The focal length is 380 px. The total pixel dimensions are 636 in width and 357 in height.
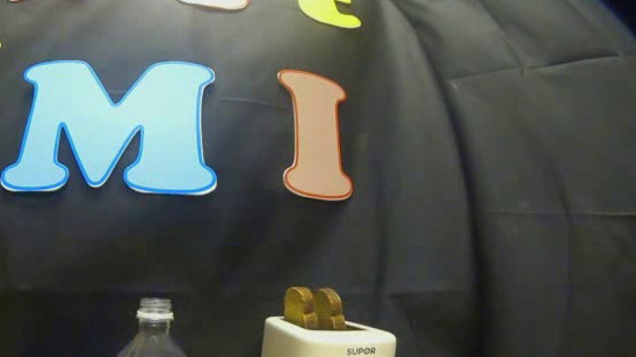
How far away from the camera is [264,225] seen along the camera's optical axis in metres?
0.603

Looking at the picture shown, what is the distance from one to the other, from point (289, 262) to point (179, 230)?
0.193 metres

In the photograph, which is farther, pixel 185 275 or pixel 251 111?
pixel 251 111

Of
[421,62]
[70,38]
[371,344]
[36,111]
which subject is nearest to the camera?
[371,344]

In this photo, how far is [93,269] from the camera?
45.0 cm

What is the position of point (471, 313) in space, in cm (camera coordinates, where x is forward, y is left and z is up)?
(74.1, -37.3, -29.3)

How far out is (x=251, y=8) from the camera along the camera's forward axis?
0.821m

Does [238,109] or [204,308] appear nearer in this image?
[204,308]

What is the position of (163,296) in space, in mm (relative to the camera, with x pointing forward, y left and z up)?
(487, 228, -198)

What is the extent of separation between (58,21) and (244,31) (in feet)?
1.299

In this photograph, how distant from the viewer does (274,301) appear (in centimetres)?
56.6

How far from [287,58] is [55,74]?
46.6 centimetres

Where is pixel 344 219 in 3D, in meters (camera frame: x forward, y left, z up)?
(0.682, -0.048, -0.082)

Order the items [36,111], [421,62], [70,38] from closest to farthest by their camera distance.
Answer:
1. [36,111]
2. [70,38]
3. [421,62]

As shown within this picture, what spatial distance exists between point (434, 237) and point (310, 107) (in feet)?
1.256

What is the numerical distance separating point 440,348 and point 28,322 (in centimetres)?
77.7

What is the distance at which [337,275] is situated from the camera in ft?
2.087

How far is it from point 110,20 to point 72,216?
1.662 feet

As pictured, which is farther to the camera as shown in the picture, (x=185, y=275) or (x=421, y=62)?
(x=421, y=62)

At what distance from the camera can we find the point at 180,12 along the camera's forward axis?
728mm

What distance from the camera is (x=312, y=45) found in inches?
32.90

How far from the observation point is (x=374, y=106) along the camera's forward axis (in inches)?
32.66

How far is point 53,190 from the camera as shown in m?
0.461
